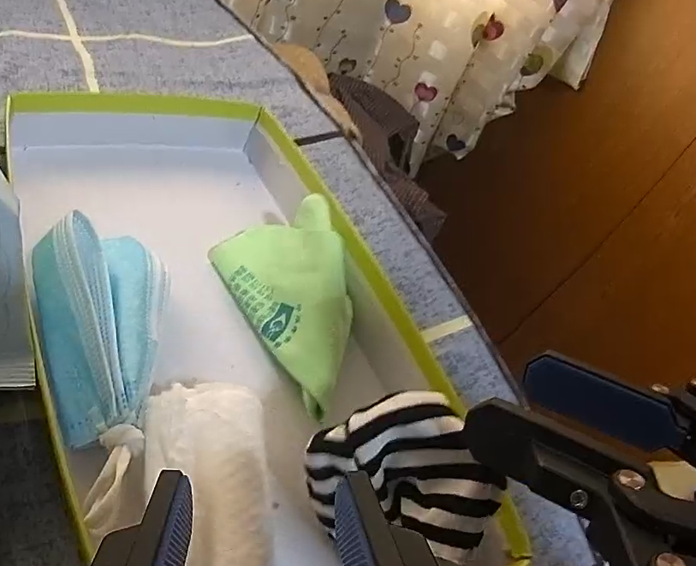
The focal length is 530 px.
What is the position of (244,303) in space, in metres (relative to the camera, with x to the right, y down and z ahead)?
(-0.045, 0.009, 0.229)

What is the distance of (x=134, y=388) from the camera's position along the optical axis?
0.495ft

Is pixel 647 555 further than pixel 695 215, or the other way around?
pixel 695 215

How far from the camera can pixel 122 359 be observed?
0.511 feet

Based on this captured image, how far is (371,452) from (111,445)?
0.08 m

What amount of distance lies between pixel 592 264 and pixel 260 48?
2.344 ft

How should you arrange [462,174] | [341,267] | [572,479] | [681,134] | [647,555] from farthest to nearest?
[462,174] > [681,134] > [341,267] > [572,479] > [647,555]

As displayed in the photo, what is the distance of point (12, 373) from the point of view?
5.11 inches

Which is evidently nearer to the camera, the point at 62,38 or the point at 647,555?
the point at 647,555

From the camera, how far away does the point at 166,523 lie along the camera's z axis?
0.290 feet

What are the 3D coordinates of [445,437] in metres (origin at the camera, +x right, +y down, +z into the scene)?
(0.031, 0.047, 0.157)

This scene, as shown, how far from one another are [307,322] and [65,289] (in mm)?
98

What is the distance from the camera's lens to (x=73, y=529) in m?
0.14

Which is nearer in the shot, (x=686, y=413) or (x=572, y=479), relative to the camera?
(x=572, y=479)

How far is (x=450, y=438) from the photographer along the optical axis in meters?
0.16

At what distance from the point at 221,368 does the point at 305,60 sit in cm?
51.0

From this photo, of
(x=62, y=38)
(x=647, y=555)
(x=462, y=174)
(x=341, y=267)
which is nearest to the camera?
(x=647, y=555)

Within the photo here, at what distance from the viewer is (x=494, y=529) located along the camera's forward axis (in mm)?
194

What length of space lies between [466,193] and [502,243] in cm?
12.4

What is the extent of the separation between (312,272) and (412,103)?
0.79 m

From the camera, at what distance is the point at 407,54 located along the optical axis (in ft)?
2.84

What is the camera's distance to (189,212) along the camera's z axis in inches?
10.27

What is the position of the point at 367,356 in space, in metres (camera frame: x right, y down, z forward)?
(0.010, 0.035, 0.251)
